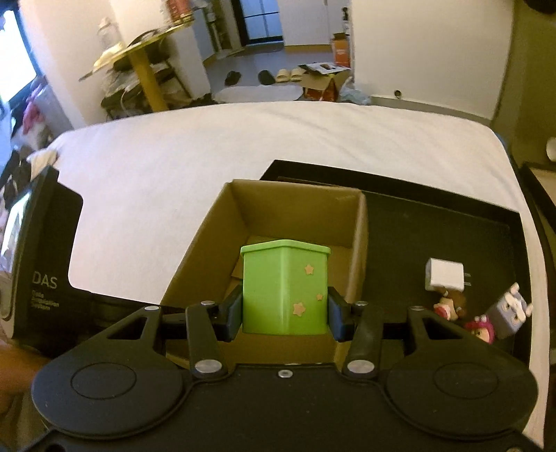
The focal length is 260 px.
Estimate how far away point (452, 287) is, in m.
0.249
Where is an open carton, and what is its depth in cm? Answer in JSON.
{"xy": [359, 243], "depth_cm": 22.0}
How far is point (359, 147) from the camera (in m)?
0.448
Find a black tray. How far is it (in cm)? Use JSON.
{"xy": [451, 226], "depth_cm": 31.9}
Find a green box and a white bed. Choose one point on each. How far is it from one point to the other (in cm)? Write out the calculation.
Green box: at (285, 288), depth ≈ 11.1 cm
White bed: at (208, 146), depth ≈ 52.4 cm
Difference across the image ≈ 26.3 cm
Depth difference = 52.4 - 11.1 = 41.3 cm
Total distance = √(difference across the image² + depth difference²) = √(26.3² + 41.3²) = 49.0 cm
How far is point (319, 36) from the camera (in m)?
2.012
